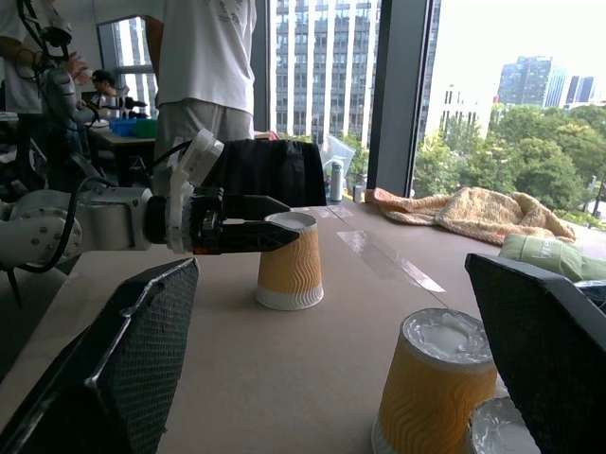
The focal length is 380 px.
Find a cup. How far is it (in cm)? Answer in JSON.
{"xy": [289, 284], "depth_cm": 36.6}
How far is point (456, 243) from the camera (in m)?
0.56
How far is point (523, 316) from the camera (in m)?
0.08
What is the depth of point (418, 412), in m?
0.20
